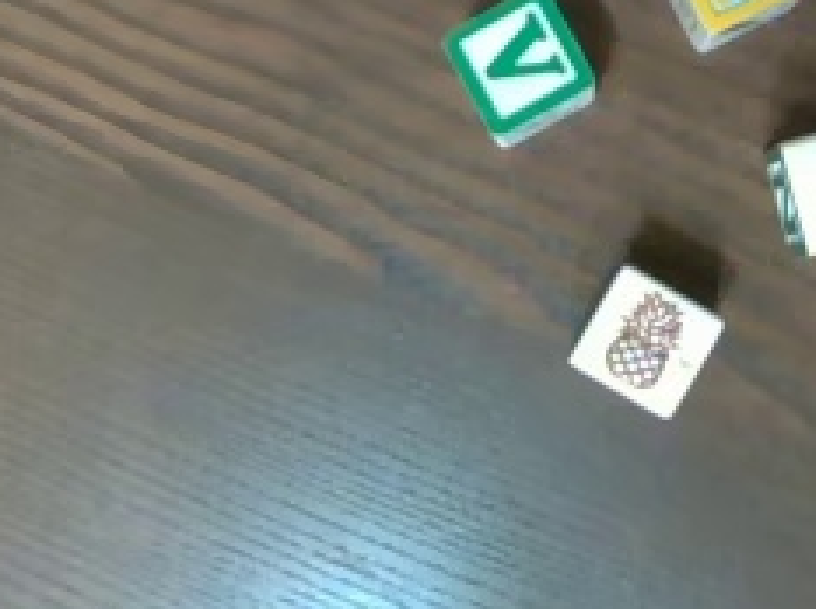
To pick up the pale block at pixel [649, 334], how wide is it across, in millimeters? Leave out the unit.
29
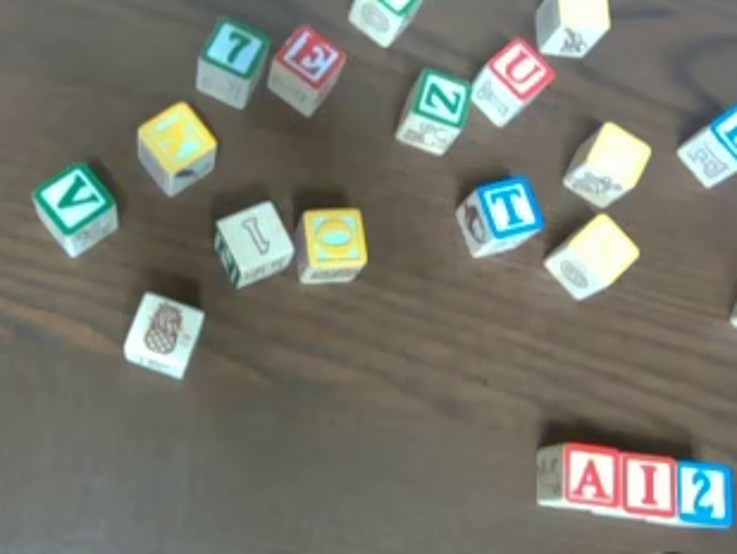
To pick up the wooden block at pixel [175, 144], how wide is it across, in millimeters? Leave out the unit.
36
